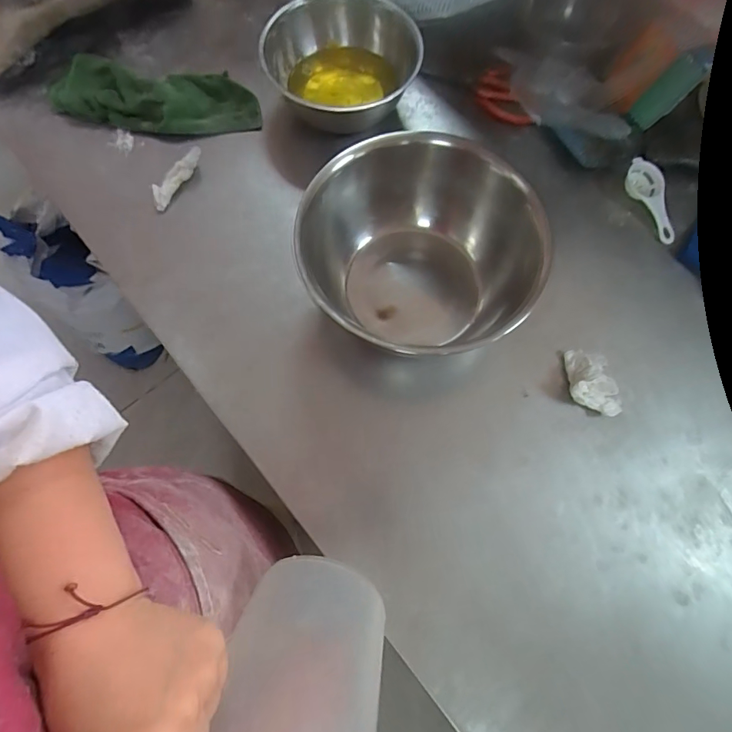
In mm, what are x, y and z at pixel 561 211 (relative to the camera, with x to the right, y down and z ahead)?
(236, -187, 545)

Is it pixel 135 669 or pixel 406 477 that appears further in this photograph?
pixel 406 477

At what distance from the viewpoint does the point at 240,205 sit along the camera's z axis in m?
0.580

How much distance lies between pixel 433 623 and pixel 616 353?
347 millimetres

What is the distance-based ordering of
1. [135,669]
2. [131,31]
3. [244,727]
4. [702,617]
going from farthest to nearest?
[131,31]
[702,617]
[244,727]
[135,669]

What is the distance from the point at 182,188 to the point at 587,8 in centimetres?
56.0

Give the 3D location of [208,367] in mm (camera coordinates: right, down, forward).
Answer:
(-181, 2, 520)

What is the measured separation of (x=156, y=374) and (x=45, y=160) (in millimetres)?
733

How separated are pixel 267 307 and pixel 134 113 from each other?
1.070 ft

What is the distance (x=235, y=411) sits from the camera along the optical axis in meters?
0.510

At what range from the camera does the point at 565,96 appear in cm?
53.7

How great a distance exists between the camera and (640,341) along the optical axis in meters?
0.510

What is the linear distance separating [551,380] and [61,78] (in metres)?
0.751

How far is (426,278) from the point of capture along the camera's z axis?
545 mm

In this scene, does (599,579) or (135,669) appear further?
(599,579)

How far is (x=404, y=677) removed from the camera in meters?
1.028

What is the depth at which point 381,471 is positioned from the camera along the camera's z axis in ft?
1.636

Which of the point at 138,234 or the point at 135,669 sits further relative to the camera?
the point at 138,234

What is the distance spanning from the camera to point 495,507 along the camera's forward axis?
0.470 m

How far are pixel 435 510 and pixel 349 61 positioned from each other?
56.6 cm

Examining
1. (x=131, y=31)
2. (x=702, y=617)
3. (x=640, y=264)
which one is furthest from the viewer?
(x=131, y=31)

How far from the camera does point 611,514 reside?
0.454 meters

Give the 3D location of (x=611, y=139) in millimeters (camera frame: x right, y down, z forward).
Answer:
(284, -261, 522)
